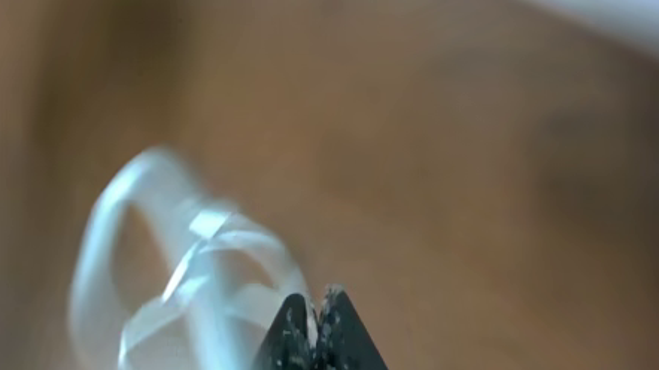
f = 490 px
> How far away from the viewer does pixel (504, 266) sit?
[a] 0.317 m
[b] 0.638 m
a
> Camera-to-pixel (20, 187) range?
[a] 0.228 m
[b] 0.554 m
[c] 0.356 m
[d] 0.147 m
c
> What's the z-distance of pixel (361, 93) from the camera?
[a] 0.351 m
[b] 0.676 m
a
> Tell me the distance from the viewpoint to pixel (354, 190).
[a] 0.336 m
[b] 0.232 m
a
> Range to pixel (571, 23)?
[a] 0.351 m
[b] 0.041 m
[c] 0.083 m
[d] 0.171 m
a
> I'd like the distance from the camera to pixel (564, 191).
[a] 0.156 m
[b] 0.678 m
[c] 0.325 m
c
